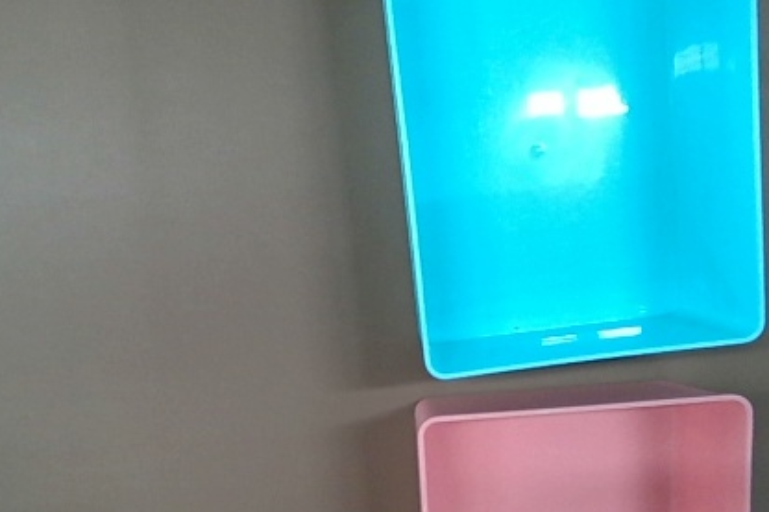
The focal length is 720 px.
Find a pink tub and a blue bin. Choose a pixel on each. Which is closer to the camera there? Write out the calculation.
Pink tub: pixel (588, 511), depth: about 63.5 cm
Blue bin: pixel (575, 58), depth: about 57.5 cm
Compare the depths: 57.5 < 63.5
Answer: blue bin
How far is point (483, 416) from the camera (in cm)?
52.8
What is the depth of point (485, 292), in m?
0.610
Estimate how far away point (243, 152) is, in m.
0.600
